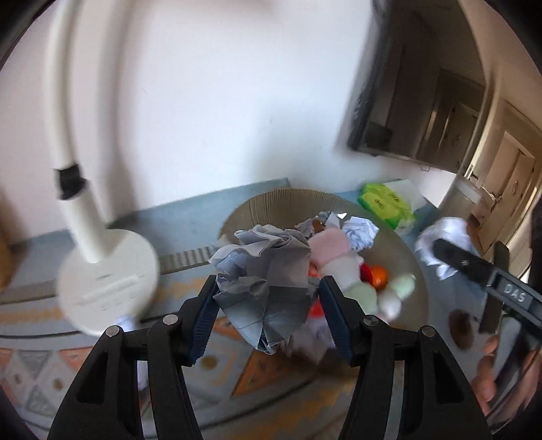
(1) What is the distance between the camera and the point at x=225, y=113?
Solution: approximately 0.247 m
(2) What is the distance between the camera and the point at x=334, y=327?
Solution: approximately 0.084 m
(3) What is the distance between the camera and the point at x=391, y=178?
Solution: approximately 0.569 m
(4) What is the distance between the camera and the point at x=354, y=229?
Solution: approximately 0.272 m
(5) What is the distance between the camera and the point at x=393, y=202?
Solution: approximately 0.395 m
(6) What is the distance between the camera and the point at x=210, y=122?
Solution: approximately 0.246 m
